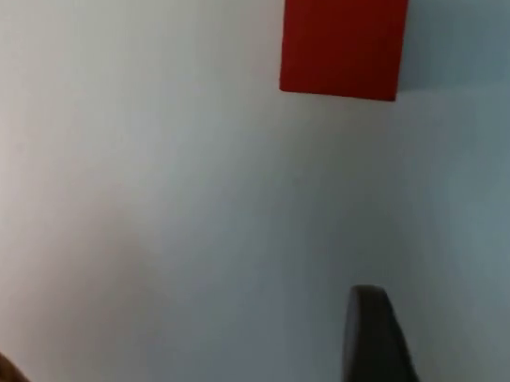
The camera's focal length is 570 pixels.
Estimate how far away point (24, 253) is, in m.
0.35
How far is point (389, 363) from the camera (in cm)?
8.8
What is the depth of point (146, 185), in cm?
32.1
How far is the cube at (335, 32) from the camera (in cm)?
23.1
